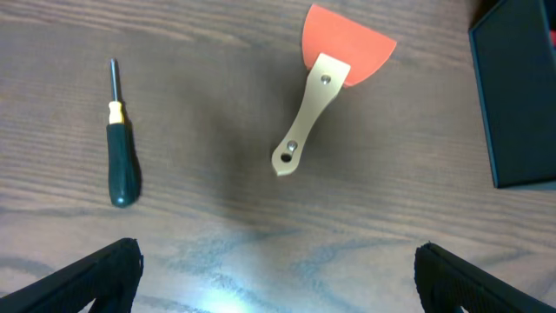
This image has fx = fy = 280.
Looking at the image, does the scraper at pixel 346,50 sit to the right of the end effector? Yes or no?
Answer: yes
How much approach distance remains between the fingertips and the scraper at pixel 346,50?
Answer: 23.7 centimetres in the pointing direction.
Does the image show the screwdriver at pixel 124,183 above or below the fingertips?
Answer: In the image, the screwdriver at pixel 124,183 is above the fingertips.
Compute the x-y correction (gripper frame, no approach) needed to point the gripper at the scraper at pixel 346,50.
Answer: The in-plane displacement from the gripper axis to the scraper at pixel 346,50 amounts to 6.8 centimetres right and 4.3 centimetres up.
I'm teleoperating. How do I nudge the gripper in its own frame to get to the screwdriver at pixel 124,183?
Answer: The fingertips will meet the screwdriver at pixel 124,183 after a gripper-frame move of 13.4 centimetres left, 5.5 centimetres down and 13.6 centimetres forward.
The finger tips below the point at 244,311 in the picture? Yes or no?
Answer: No.
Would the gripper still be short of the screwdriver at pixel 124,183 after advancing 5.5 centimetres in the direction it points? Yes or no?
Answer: yes
